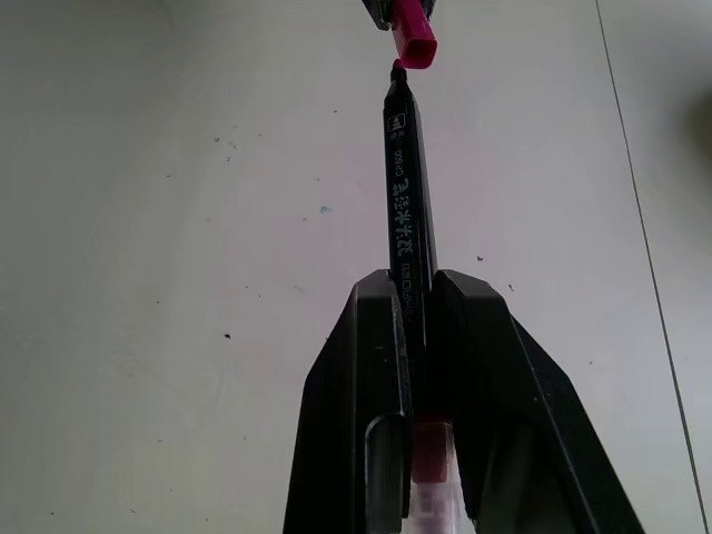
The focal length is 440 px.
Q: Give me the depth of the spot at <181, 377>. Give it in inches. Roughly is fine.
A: 6 inches
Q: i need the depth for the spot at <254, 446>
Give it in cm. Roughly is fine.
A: 16 centimetres
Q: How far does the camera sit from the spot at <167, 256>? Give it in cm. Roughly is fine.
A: 17 centimetres
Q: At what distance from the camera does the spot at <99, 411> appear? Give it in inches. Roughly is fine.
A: 6 inches
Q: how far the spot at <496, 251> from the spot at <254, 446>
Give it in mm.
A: 152 millimetres
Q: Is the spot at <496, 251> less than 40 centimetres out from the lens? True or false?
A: True
